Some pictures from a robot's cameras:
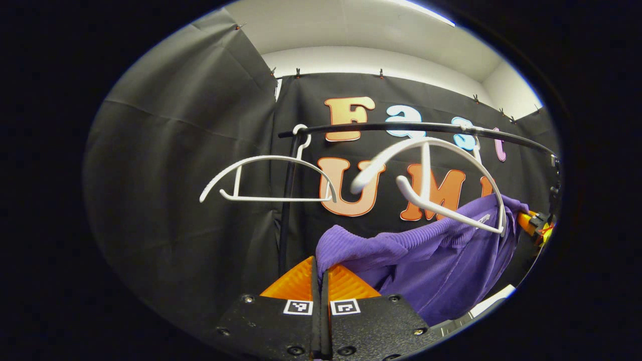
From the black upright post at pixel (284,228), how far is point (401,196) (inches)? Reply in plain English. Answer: Looks like 22.8 inches.
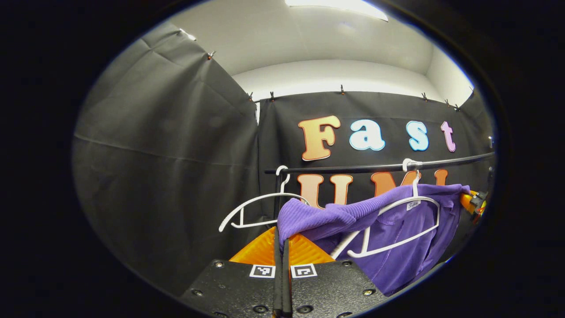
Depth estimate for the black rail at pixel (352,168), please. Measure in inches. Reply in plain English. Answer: It's roughly 11.2 inches from the lens.
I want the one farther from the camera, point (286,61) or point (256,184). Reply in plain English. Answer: I think point (286,61).
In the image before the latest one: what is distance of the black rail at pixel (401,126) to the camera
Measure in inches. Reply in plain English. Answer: Roughly 9.1 inches.
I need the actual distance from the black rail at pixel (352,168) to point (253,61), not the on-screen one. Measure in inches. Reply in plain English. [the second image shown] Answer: Just about 109.7 inches.
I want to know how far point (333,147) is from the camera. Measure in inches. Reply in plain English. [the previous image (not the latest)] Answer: Point (333,147) sits about 30.0 inches away.
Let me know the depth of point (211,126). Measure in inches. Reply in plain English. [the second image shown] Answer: Estimated at 21.3 inches.
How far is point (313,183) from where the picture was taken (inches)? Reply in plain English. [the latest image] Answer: Its depth is about 31.1 inches.
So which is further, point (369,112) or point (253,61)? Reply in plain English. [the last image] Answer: Point (253,61), I'd say.
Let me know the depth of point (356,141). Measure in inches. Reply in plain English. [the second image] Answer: It's 29.3 inches away.
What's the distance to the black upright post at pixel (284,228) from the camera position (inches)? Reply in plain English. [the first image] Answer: It's roughly 13.2 inches from the lens.
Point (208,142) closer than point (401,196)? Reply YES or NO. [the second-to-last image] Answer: YES
